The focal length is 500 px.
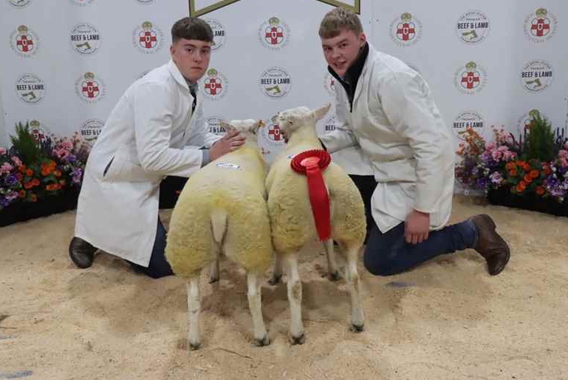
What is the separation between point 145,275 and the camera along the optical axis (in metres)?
3.12

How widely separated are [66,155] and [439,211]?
309cm

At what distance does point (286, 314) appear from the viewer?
2.55m

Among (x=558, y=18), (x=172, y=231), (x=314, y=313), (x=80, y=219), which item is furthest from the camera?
(x=558, y=18)

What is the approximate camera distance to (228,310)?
2616 mm

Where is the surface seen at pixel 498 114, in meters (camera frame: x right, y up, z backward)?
(1.85, 0.64, -4.34)

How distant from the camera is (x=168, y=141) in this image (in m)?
2.88

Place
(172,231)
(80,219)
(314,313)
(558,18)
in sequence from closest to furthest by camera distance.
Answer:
1. (172,231)
2. (314,313)
3. (80,219)
4. (558,18)

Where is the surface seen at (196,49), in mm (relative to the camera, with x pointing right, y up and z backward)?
(-503, 811, -2873)

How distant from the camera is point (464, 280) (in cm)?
291

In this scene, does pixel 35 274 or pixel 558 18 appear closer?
pixel 35 274

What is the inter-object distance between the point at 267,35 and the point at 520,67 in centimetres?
214

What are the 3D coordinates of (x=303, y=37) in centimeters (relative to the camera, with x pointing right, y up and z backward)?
(16, 129, -422)

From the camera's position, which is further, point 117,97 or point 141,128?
point 117,97

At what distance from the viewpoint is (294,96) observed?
14.3ft

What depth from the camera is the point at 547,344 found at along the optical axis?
2259 millimetres

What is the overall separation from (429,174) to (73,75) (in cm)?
327

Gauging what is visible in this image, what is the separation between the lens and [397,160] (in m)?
2.89

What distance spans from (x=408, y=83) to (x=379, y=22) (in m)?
1.85

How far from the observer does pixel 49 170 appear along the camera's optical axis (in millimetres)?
4092

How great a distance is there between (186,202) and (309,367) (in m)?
0.87

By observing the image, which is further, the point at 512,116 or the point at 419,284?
the point at 512,116

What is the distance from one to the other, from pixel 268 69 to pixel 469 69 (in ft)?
5.59
